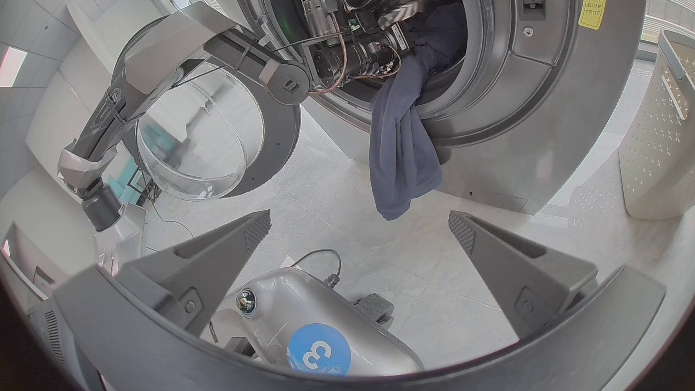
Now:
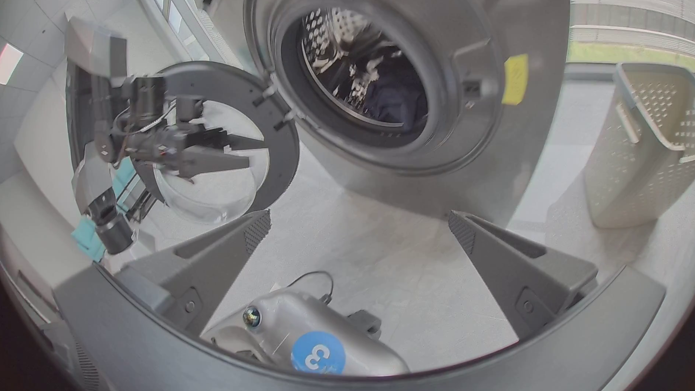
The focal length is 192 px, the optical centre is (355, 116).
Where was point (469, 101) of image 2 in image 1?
[527, 26]
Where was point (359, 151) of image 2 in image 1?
[371, 114]
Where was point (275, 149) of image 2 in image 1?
[272, 113]
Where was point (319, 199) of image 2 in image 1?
[327, 172]
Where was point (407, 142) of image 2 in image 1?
[435, 96]
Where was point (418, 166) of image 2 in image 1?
[444, 131]
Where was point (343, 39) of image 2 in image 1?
out of view
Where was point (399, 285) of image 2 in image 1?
[413, 270]
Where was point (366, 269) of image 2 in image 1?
[376, 251]
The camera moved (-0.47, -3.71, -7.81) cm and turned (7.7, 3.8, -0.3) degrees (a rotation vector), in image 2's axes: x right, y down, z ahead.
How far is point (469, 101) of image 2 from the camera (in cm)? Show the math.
Same point in image 1: (527, 26)
Lens distortion: too large to triangulate
Depth by eye ≈ 20.8 cm
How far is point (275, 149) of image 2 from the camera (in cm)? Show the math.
Same point in image 1: (272, 113)
Lens distortion: small
Without the rotation = (272, 113) rotated by (-7.7, -3.8, 0.3) degrees = (256, 139)
Shift in x = 256 - 275 = -19 px
Pixels from centre = 256 - 355 = -99 px
Depth = (focal length × move right - pixels from centre × move ahead) / shift = (192 × (-0.47) - (-99) × (-7.81)) / (-19) = (-90.24 - 773.19) / (-19) = -863.43 / (-19) = 45.4 cm
